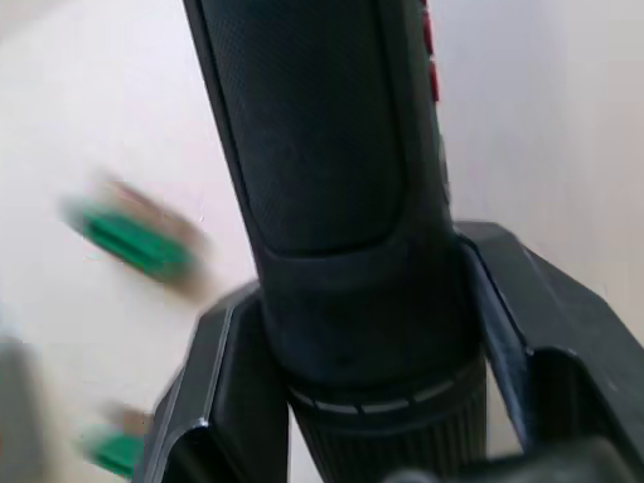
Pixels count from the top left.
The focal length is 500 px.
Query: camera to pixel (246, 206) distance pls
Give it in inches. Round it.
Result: 3 inches, roughly.
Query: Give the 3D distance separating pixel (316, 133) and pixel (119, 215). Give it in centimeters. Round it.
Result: It comes to 12 centimeters.
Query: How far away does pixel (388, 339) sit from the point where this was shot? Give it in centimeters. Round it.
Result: Roughly 7 centimeters from the viewpoint.
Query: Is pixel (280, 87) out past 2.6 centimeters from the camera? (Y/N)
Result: Y
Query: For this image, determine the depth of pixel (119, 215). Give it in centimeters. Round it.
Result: About 17 centimeters from the camera.
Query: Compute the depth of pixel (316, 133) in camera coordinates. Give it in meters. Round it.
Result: Depth: 0.06 meters.
